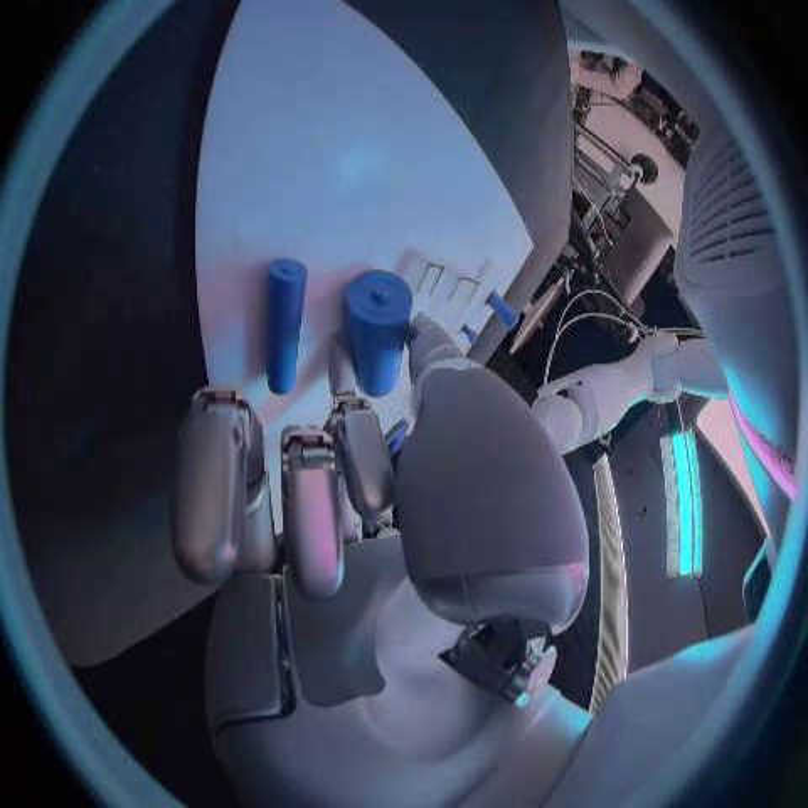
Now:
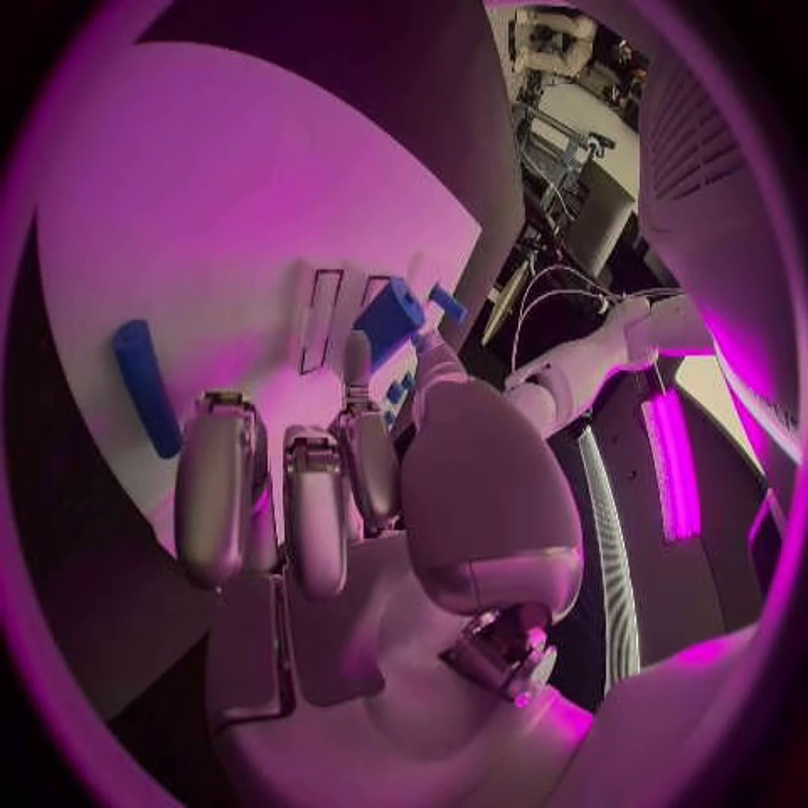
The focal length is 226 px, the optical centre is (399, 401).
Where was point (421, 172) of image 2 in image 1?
[502, 194]
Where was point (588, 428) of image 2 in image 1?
[604, 457]
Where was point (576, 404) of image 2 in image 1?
[601, 424]
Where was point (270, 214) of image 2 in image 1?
[402, 206]
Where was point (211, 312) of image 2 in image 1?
[340, 274]
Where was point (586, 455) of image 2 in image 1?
[599, 485]
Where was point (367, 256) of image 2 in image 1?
[453, 258]
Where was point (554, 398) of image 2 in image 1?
[582, 413]
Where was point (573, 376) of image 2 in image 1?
[601, 396]
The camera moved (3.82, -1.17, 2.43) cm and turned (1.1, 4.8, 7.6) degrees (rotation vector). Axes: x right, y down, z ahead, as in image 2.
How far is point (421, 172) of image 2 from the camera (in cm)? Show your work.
Same point in image 1: (502, 194)
Lens distortion: too large to triangulate
Estimated depth ≈ 12.9 cm
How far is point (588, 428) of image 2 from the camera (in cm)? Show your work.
Same point in image 1: (604, 457)
Lens distortion: too large to triangulate
Estimated depth ≈ 230.9 cm
